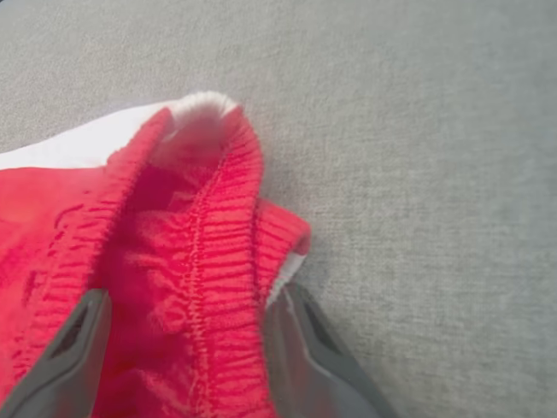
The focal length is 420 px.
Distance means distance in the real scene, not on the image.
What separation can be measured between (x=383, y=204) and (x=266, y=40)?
0.096m

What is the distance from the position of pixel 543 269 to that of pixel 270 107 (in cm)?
10.1

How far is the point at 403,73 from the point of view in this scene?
0.145 meters

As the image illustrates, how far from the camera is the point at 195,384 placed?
10.1cm

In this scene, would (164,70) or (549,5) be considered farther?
(164,70)

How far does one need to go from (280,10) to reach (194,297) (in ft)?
0.448

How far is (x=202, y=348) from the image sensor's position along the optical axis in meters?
0.103

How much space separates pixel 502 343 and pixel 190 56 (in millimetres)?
174

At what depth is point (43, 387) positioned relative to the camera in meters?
0.067

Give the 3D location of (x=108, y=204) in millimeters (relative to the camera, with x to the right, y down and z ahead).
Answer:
(-46, -2, 108)

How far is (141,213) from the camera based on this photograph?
11.4 centimetres

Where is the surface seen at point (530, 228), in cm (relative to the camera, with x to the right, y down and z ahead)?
(5.8, 0.5, 11.1)

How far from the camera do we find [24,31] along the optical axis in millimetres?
328

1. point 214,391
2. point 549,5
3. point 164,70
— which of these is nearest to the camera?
point 214,391

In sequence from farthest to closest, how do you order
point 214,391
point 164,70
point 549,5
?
point 164,70
point 549,5
point 214,391

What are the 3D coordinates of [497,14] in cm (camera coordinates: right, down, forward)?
(6.1, -5.5, 13.9)

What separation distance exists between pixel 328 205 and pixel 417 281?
0.035 m

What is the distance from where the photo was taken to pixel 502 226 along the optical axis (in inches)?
4.46

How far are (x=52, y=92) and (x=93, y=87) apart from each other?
44 millimetres

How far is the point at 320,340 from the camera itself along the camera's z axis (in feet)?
0.303

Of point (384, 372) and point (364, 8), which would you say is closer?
point (384, 372)

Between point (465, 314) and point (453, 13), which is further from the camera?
point (453, 13)

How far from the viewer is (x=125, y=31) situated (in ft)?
0.806
